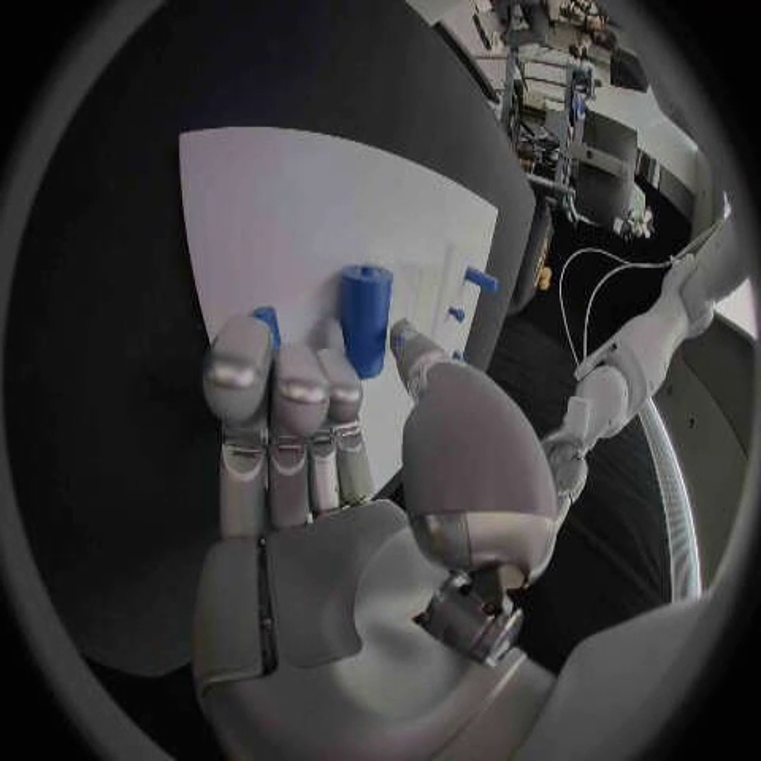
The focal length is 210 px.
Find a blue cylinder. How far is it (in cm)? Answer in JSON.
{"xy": [365, 292], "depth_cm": 11.7}
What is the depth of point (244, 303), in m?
0.095
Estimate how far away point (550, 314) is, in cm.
223.8
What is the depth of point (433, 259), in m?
0.191
